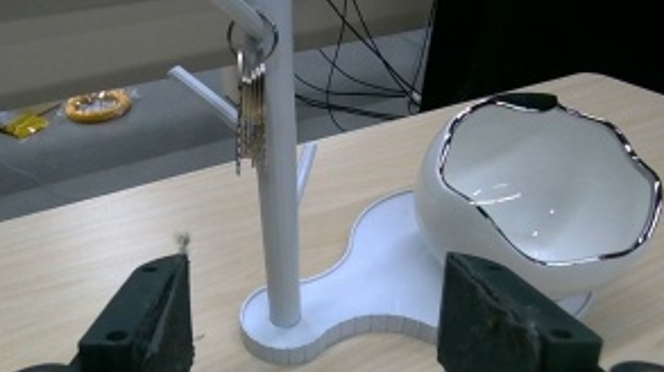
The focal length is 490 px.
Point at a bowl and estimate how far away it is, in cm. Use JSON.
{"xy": [538, 191], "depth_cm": 34.0}
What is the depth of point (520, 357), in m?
0.074
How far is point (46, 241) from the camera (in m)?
0.398
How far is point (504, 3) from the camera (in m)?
1.199
